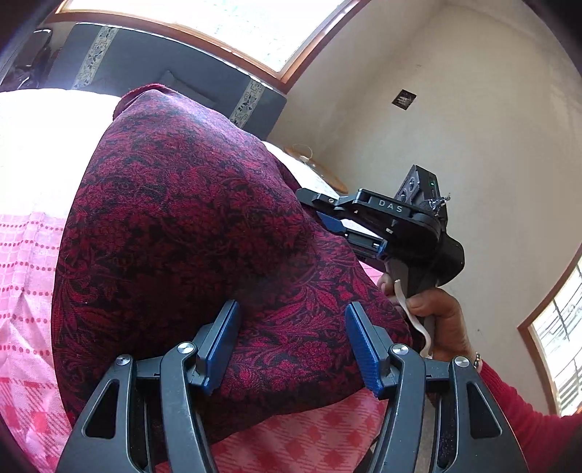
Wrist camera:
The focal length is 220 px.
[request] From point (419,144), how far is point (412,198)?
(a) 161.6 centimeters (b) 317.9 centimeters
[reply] (a) 161.6 centimeters
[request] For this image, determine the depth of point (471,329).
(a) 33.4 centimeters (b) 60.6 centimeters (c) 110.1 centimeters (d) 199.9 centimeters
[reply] (c) 110.1 centimeters
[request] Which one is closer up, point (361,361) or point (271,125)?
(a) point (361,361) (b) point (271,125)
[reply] (a) point (361,361)
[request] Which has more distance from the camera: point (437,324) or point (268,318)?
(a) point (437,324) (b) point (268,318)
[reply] (a) point (437,324)
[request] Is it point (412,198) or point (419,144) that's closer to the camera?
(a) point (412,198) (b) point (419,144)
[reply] (a) point (412,198)
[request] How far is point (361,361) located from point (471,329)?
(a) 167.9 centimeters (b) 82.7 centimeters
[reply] (a) 167.9 centimeters
